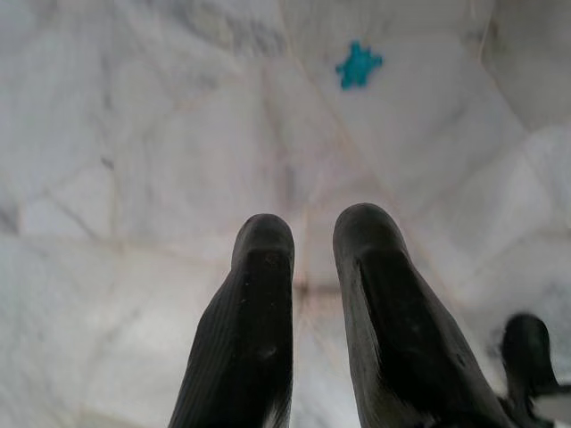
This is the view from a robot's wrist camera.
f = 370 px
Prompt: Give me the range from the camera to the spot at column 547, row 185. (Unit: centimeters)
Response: 65.3 centimeters

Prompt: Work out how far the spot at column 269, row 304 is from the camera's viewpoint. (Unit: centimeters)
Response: 6.4 centimeters

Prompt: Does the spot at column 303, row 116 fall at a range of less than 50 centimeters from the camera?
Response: no

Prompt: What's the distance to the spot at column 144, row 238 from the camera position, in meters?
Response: 0.704 meters

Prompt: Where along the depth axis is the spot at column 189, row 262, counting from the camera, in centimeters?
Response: 69.4 centimeters

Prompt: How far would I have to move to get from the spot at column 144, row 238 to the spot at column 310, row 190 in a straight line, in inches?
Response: 13.2 inches

